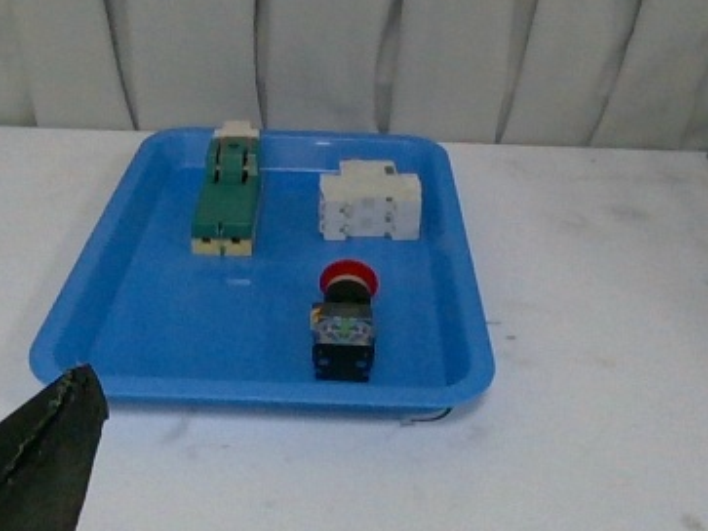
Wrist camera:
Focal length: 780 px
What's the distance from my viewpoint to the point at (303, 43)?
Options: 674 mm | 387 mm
674 mm
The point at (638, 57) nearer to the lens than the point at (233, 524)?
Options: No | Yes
No
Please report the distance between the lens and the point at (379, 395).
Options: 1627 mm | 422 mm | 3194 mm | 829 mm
422 mm
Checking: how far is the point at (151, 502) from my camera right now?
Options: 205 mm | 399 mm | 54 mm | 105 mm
399 mm
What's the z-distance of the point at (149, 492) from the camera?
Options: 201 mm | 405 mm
405 mm
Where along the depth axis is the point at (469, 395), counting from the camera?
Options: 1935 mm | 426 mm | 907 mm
426 mm
